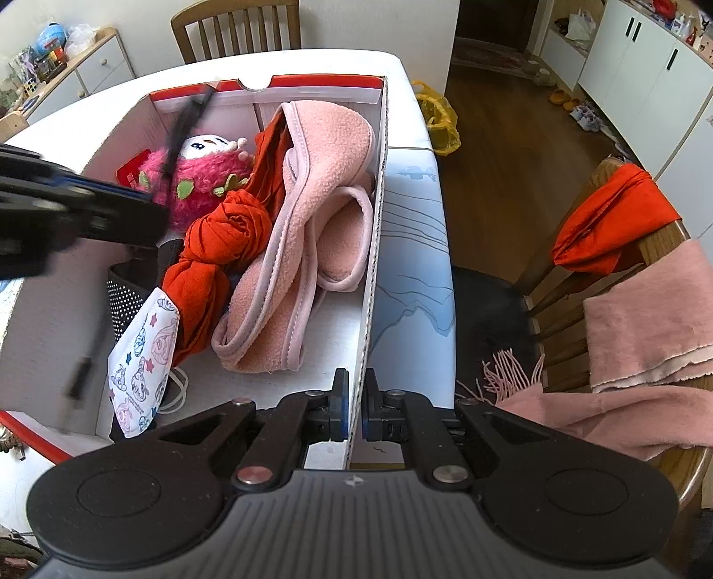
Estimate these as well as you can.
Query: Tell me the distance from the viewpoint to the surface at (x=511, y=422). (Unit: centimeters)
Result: Roughly 7.8 centimeters.
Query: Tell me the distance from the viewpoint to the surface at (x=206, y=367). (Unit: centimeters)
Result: Roughly 21.2 centimeters.
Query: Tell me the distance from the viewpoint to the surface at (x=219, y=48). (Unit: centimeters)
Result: Roughly 77.5 centimeters.
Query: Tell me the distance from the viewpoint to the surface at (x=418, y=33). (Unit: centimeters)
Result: Roughly 78.4 centimeters.
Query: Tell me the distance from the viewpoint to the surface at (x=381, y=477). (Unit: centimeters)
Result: Roughly 5.9 centimeters.
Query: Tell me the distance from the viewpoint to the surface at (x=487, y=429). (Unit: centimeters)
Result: Roughly 7.4 centimeters.
